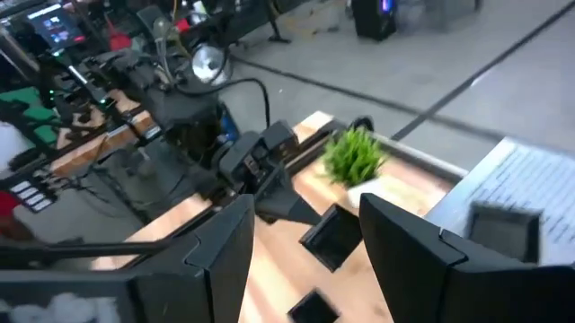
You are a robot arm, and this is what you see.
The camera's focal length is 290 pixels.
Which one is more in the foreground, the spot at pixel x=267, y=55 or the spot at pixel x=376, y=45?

spot at pixel x=376, y=45

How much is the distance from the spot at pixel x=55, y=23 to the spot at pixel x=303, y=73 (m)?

2.3

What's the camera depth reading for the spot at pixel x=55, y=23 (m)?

2.4

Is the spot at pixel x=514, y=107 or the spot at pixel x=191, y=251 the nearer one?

spot at pixel x=191, y=251

